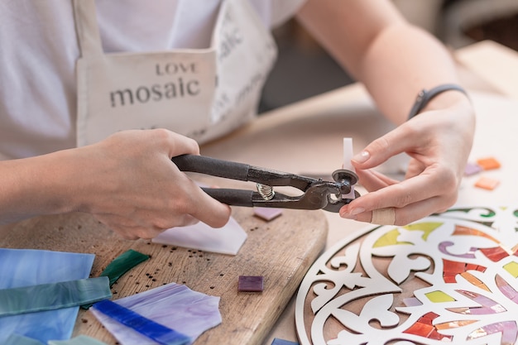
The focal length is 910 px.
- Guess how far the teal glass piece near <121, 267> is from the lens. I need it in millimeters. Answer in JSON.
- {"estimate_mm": 629}
